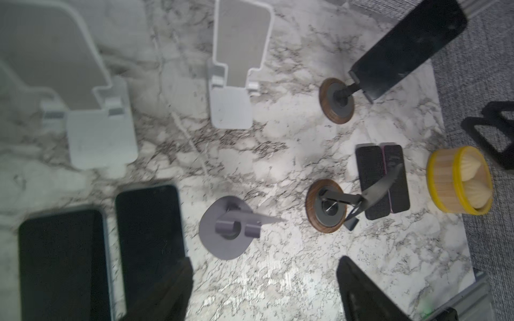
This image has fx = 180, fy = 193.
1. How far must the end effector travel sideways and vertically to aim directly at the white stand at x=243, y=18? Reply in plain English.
2.1 cm to the left and 13.2 cm up.
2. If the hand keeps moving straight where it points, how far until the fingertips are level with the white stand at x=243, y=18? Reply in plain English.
About 17.9 cm.
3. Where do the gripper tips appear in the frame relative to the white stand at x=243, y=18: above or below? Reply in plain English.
The gripper tips appear below the white stand at x=243, y=18 in the frame.
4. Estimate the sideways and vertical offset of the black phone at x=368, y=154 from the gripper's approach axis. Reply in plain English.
You'd move 22.6 cm to the right and 7.0 cm down.
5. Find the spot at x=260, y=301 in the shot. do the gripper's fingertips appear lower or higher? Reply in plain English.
In the shot, the gripper's fingertips appear higher than the spot at x=260, y=301.
